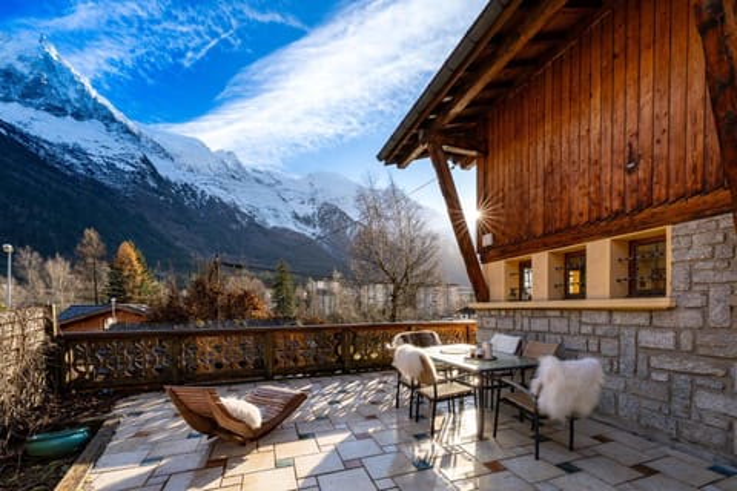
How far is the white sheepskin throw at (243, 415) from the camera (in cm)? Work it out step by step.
Endpoints: (219, 397), (261, 424)
Physical size ~ 42.3 cm
Size in pixels = sqrt((261 - 219)**2 + (424 - 397)**2) = 50 px
Focal length ~ 360 px
Depth = focal length * physical size / size in pixels = 360 * 42.3 / 50 = 304.6 cm
